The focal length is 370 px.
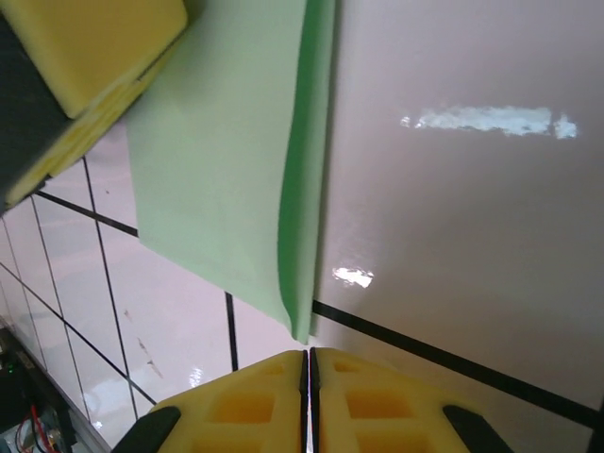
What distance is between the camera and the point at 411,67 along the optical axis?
0.068 m

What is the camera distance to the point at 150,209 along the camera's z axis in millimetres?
146

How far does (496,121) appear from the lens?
6.2 centimetres

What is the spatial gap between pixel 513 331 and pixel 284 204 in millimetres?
59

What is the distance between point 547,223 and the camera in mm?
61

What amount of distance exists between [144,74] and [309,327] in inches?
3.18

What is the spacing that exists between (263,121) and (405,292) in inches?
2.14

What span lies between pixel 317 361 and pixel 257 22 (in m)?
0.080

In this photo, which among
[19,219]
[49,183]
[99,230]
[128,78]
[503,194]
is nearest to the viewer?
[503,194]

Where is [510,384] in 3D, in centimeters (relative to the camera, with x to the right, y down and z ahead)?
(4.1, 3.0, 7.3)

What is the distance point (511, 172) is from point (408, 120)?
0.068 ft

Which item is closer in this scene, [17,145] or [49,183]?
[17,145]

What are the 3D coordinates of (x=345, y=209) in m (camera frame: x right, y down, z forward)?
(0.010, -0.005, 0.087)

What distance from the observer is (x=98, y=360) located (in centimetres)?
24.7

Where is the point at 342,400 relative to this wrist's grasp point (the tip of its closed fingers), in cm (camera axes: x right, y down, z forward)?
(0.5, -0.4, -2.7)

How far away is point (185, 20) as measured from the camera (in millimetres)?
90

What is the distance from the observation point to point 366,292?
0.089m

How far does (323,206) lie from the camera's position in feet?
0.298

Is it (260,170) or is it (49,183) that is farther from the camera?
(49,183)

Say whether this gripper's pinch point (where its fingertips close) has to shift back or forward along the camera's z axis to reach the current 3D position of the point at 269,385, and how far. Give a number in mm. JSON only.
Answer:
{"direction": "back", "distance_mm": 22}

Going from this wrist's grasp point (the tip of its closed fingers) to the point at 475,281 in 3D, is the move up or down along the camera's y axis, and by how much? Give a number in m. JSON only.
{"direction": "up", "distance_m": 0.025}

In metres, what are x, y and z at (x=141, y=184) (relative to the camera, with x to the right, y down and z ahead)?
(-0.063, -0.018, 0.145)

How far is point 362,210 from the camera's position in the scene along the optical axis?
3.29 inches

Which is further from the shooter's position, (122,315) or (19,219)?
(19,219)

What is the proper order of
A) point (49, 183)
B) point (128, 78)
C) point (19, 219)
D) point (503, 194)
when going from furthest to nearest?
point (19, 219)
point (49, 183)
point (128, 78)
point (503, 194)

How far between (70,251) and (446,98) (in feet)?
0.761

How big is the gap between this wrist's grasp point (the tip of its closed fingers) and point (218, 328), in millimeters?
55
